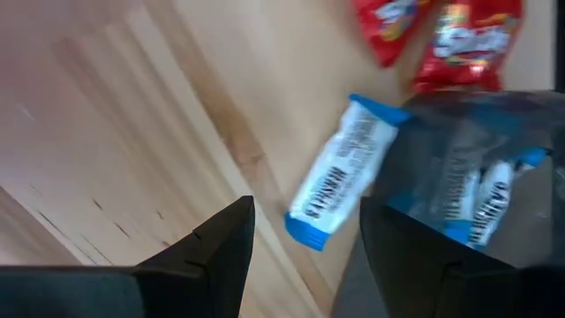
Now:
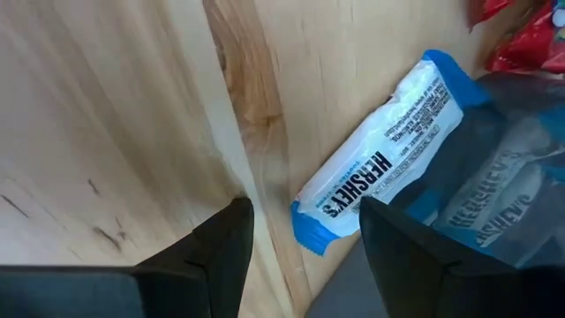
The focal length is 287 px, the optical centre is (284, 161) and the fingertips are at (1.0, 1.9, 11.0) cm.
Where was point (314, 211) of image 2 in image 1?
[302, 216]
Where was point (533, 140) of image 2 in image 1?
[474, 136]
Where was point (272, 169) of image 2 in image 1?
[267, 190]
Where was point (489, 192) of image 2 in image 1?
[459, 183]
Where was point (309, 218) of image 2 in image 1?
[300, 222]
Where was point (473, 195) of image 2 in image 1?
[446, 188]
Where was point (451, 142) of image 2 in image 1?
[396, 150]
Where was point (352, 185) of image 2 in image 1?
[323, 192]
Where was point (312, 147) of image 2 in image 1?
[291, 172]
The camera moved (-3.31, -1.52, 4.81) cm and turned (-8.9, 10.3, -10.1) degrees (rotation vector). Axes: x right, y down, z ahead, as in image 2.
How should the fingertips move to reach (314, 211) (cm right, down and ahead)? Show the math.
Match in image 1: (302, 216)
Lens distortion: small
Without the rotation = (302, 216) rotated by (8.9, -10.3, 10.1) degrees = (245, 169)
Parallax in x = 245 - 314 = -69 px
Pixels from centre = 245 - 284 = -39 px
Depth = (focal length * move right - pixels from centre * move ahead) / parallax = (287 * (-3.31) - (-39) * 4.81) / (-69) = (-949.97 - (-187.59)) / (-69) = -762.38 / (-69) = 11.0 cm
Right of the camera = (x - centre x) * depth / focal length = (314 - 284) * 11.0 / 287 = 1.1 cm
Down from the camera = (y - centre y) * depth / focal length = (211 - 161) * 11.0 / 287 = 1.9 cm
From the fingertips = (right, down, depth) - fingertips = (1.1, 1.9, 11.0) - (1.0, 1.9, 11.0) = (0.1, 0.0, 0.0) cm
If I closed now, would that point be between the fingertips? yes
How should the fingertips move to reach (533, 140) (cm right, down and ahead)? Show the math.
Match in image 1: (474, 136)
Lens distortion: small
Without the rotation = (474, 136) rotated by (8.9, -10.3, 10.1) degrees = (415, 122)
Parallax in x = 415 - 533 = -118 px
Pixels from centre = 415 - 284 = 131 px
Depth = (focal length * move right - pixels from centre * move ahead) / parallax = (287 * (-3.31) - 131 * 4.81) / (-118) = (-949.97 - 630.11) / (-118) = -1580.08 / (-118) = 13.4 cm
Right of the camera: about 11.8 cm
Down from the camera: about -1.0 cm
From the fingertips = (right, down, depth) - fingertips = (11.8, -1.0, 13.4) - (1.0, 1.9, 11.0) = (10.8, -2.9, 2.4) cm
If I closed now, would that point be between the fingertips? no
